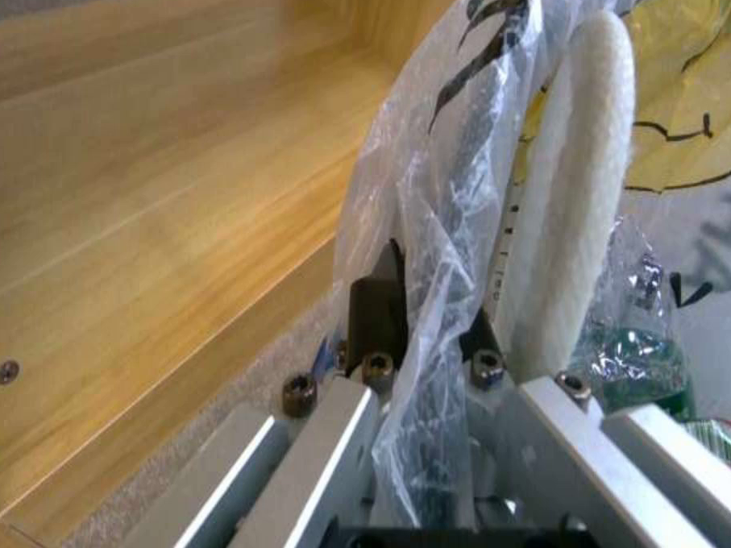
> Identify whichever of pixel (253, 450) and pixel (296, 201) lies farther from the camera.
pixel (296, 201)
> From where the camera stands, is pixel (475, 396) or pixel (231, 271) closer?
pixel (475, 396)
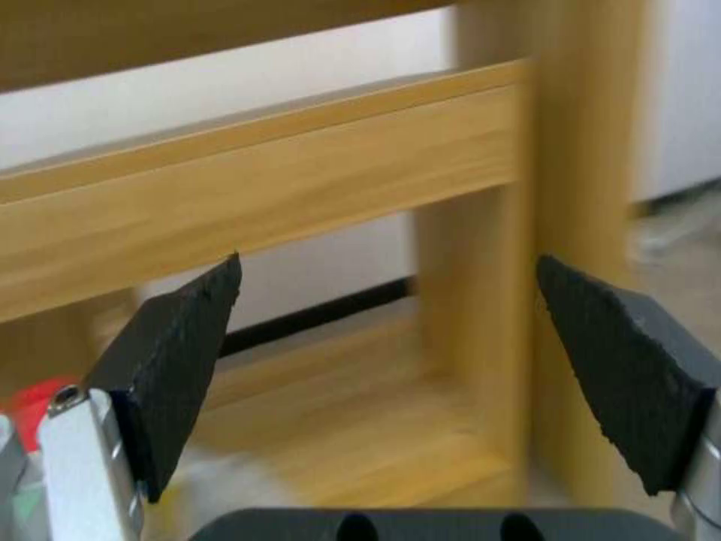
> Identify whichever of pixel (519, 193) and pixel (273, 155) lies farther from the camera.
pixel (519, 193)
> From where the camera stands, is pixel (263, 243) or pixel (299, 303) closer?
pixel (263, 243)
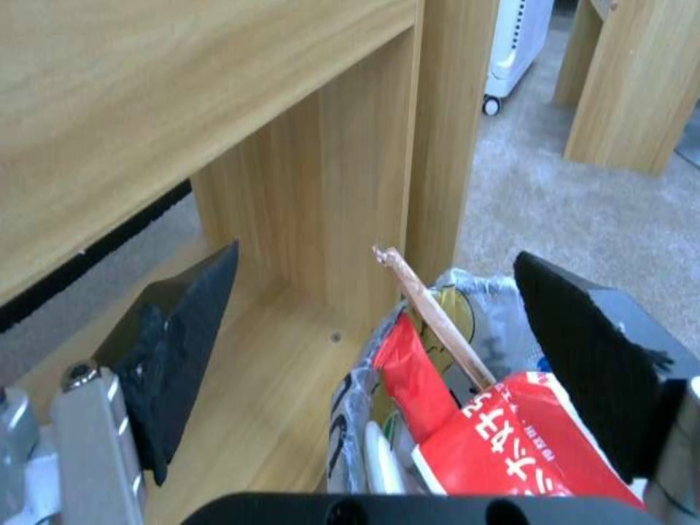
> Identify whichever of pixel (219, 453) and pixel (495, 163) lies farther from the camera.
pixel (495, 163)
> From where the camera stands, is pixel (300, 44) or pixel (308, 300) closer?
pixel (300, 44)
